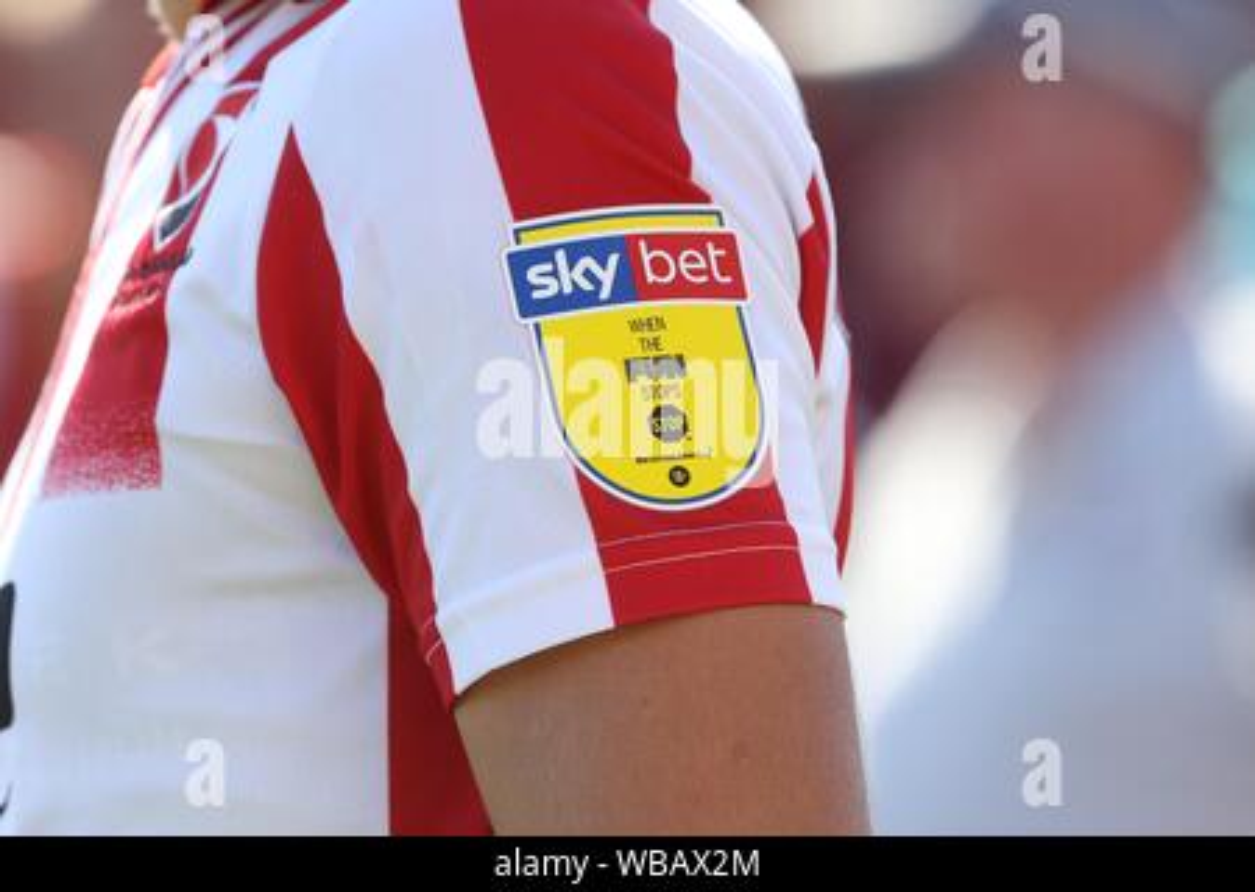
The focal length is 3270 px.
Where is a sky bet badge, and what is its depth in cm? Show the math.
Pixel: (645, 349)
Opposite edges: (592, 216), (706, 503)
Apparent size = sqrt((706 - 592)^2 + (503 - 216)^2) = 309 px
Physical size ≈ 8.2 cm
Distance from the camera = focal length * physical size / apparent size = 3270 * 8.2 / 309 = 86.8 cm
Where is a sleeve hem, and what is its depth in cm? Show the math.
Pixel: (634, 600)
Opposite edges: (428, 645), (835, 556)
Apparent size = sqrt((835 - 428)^2 + (645 - 556)^2) = 417 px
Physical size ≈ 11.0 cm
Distance from the camera = focal length * physical size / apparent size = 3270 * 11.0 / 417 = 86.3 cm
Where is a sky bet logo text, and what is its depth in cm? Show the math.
Pixel: (626, 271)
Opposite edges: (511, 280), (740, 263)
Apparent size = sqrt((740 - 511)^2 + (280 - 263)^2) = 230 px
Physical size ≈ 6.1 cm
Distance from the camera = focal length * physical size / apparent size = 3270 * 6.1 / 230 = 86.7 cm
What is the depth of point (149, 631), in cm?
94.4
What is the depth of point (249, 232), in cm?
92.0
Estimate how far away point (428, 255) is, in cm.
87.5
